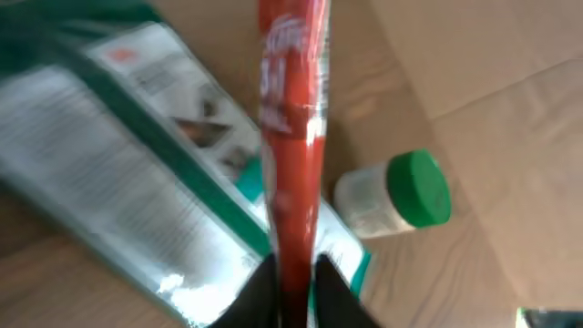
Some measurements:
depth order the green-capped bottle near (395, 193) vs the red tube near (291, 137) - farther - the green-capped bottle
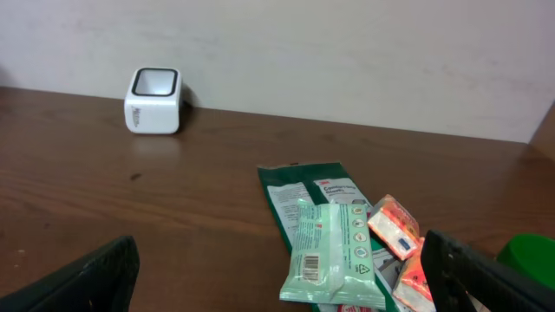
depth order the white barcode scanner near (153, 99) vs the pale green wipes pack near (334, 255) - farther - the white barcode scanner
